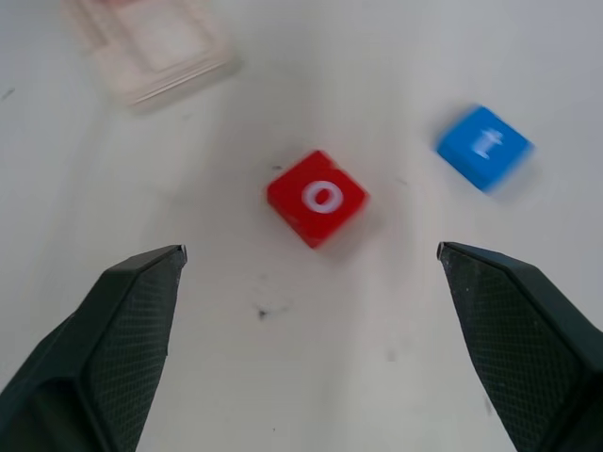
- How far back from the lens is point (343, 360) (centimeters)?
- It's roughly 16.0 cm from the lens.
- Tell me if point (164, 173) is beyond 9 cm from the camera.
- yes
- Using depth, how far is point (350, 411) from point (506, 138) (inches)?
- About 5.9 in.
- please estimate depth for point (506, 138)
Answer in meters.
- Somewhere near 0.186 m.
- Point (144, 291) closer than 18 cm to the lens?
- yes
